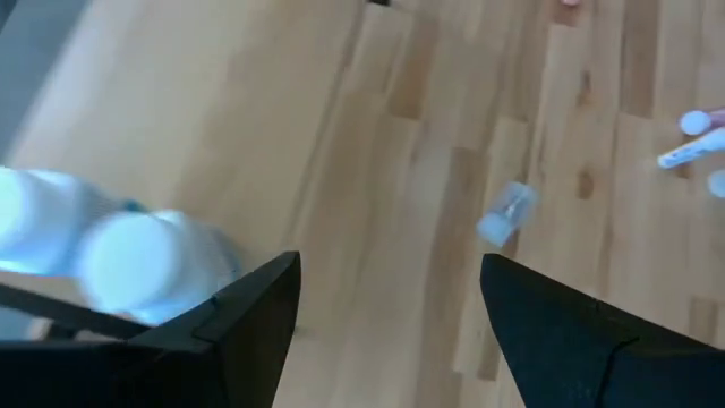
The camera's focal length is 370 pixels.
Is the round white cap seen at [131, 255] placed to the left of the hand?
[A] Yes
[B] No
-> A
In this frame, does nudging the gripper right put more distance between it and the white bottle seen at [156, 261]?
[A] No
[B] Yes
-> B
